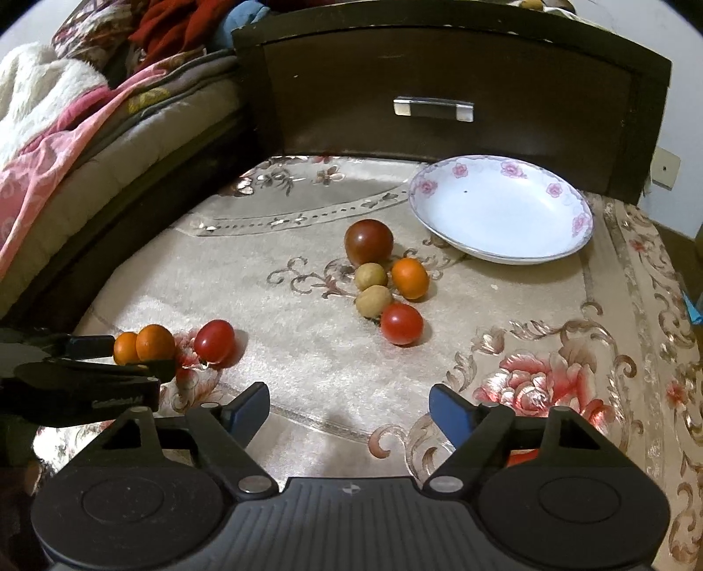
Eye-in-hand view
- distance camera the red tomato @ (401, 323)
- The camera is 0.215 metres from the red tomato @ (401, 323).
- What's the length of the vector from the red tomato @ (401, 323) to point (312, 431)?
- That's roughly 0.091 metres.
- Please tell me the depth of the white flowered plate @ (501, 210) as seen from the camera.
- I'd estimate 0.304 metres.
- I want to know how far the white flowered plate @ (501, 210) is from the floral beige cloth @ (308, 245).
- Best guess: 0.202 metres.
- Compare the floral beige cloth @ (308, 245) with the dark tomato @ (369, 242): which one is closer to the camera?
- The dark tomato is closer.
- Find the depth of point (313, 143).
- 0.416 metres, roughly.
